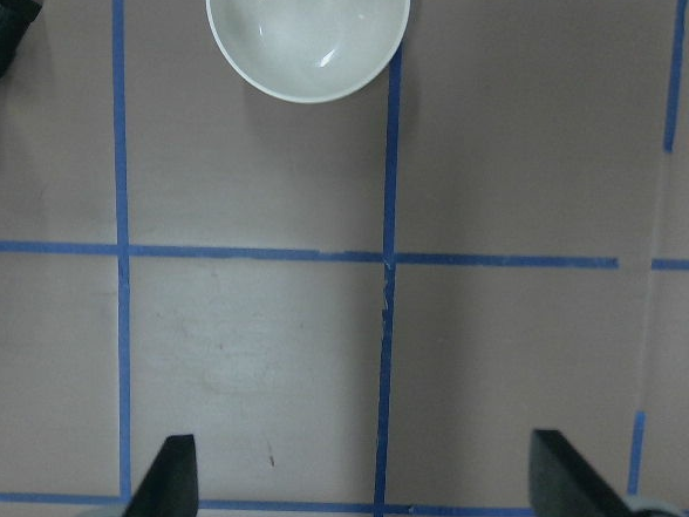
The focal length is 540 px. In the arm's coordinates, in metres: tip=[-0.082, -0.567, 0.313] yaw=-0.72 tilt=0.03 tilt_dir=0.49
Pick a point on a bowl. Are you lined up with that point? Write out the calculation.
Bowl: pixel (309, 32)
Going straight down, the gripper lands at: (330, 280)
Offset right in the image ≈ -0.014 m
Offset up in the image ≈ 0.216 m
Image right, in the arm's axes = (cos(yaw), sin(yaw)) = (cos(-0.72), sin(-0.72)) = (0.752, -0.659)
Image up, in the arm's axes = (-sin(yaw), cos(yaw)) = (0.659, 0.752)
Move = offset right · image right + offset up · image up = -0.014 · (0.752, -0.659) + 0.216 · (0.659, 0.752) = (0.132, 0.172) m
New position = tip + move = (-0.082, -0.567) + (0.132, 0.172) = (0.050, -0.395) m
Distance to move = √(0.132² + 0.172²) = 0.217 m
Lined up (within 0.02 m)? 0.217 ≥ 0.02, so no
